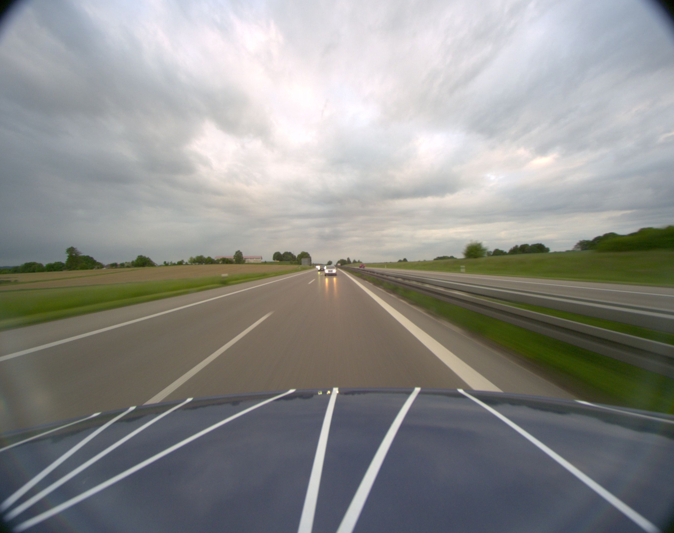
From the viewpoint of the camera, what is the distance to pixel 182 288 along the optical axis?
57.2 ft

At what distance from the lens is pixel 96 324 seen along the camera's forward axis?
768cm

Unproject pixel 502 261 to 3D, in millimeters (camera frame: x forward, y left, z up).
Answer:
(37205, -25272, 791)

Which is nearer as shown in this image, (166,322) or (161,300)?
(166,322)

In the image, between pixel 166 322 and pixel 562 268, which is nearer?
pixel 166 322

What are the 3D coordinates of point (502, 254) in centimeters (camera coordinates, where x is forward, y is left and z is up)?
(4498, -3042, 222)

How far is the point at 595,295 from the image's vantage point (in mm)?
12107

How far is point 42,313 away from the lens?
30.0 feet

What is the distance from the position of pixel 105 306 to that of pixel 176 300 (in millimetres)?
2771

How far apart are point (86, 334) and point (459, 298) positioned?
41.8 ft

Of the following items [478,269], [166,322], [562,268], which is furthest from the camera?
[478,269]

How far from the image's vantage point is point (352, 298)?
1115cm

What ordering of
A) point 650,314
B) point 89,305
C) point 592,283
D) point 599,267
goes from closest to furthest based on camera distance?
point 650,314
point 89,305
point 592,283
point 599,267

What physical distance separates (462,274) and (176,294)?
31197mm

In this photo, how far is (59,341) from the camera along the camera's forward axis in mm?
5934

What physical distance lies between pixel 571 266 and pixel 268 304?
30277 millimetres

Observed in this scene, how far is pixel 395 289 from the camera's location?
13664mm

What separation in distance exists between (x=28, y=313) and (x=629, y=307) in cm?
2233

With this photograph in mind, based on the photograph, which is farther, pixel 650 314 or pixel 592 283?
pixel 592 283

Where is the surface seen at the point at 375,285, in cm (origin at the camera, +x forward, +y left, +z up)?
(1757, -275, -137)

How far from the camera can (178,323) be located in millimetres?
7372

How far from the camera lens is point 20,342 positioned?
19.3 ft

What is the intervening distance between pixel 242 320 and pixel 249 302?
380 cm
